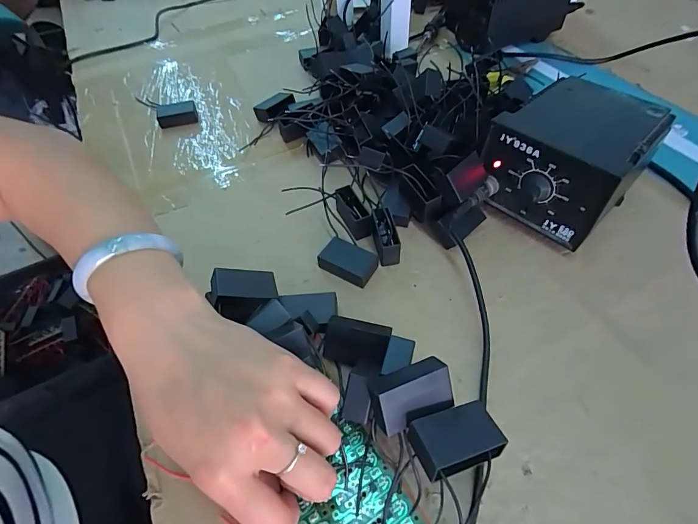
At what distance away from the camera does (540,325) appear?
1.031 ft

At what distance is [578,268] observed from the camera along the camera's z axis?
0.35m

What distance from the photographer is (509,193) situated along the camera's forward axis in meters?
0.36

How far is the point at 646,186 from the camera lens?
397 millimetres

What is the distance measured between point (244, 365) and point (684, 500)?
0.28 meters

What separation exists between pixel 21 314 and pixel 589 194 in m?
1.01

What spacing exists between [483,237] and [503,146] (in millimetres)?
85

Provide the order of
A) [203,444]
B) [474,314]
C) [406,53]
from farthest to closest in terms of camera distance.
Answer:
[406,53]
[474,314]
[203,444]

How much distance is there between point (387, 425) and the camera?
22.4 cm

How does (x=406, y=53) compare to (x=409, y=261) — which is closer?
(x=409, y=261)

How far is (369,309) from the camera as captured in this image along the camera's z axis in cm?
32.7

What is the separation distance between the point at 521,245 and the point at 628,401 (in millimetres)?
151

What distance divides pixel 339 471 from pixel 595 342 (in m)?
0.22

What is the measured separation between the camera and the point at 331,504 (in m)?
0.23

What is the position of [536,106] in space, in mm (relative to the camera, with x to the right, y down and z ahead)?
(169, -139, 344)

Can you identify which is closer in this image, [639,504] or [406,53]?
[639,504]

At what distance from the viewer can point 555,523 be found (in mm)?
234

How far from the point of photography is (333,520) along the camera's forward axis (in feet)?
0.75

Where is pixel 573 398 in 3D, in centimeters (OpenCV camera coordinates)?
(16.4, 10.0, 28.0)

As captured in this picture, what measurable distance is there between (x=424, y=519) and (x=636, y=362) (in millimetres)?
199

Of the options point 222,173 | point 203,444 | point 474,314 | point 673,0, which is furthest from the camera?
point 673,0

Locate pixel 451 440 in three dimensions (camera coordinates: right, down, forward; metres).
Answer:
(0.057, 0.099, 0.214)

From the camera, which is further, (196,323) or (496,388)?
(496,388)
